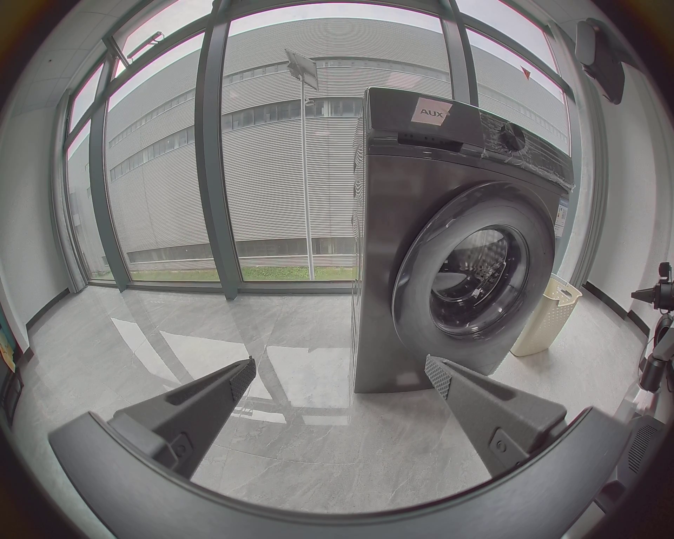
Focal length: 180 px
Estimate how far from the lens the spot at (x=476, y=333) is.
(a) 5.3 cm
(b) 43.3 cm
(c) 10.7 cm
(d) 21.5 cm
b
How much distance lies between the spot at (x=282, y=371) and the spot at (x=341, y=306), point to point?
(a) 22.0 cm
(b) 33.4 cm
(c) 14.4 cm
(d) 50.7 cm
d
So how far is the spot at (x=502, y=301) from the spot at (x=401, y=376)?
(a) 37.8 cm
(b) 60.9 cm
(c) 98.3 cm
a
